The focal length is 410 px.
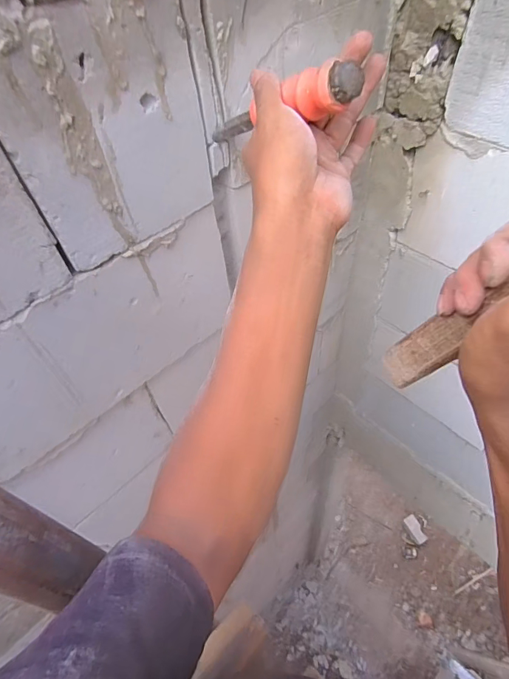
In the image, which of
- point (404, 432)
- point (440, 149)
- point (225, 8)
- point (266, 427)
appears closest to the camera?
point (266, 427)

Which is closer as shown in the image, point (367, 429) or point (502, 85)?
point (502, 85)

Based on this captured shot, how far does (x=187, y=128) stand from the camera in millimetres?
382

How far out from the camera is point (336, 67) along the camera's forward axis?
0.254 meters

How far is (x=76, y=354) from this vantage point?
0.449 metres

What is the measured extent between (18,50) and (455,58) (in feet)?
1.551

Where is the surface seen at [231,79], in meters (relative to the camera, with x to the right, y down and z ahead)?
(-0.022, -0.246, 0.384)

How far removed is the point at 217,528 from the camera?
0.289 m

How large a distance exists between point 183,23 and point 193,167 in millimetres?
116

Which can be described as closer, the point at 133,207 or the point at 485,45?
the point at 133,207

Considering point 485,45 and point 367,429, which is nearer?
point 485,45

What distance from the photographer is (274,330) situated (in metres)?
0.276

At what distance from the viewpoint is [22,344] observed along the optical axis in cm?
39.4

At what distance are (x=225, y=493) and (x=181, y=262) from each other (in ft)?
0.922

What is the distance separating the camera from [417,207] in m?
0.627

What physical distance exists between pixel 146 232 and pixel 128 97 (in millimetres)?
123

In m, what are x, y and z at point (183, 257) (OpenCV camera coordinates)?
(-0.083, -0.095, 0.471)

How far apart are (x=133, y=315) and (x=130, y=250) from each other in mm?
84

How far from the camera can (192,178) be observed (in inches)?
16.46

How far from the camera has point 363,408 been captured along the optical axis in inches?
44.23

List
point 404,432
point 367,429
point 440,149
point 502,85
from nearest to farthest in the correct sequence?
point 502,85 → point 440,149 → point 404,432 → point 367,429

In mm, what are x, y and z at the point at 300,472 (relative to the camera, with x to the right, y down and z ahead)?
(167, 485, 1477)

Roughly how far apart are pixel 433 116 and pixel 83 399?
0.572 m
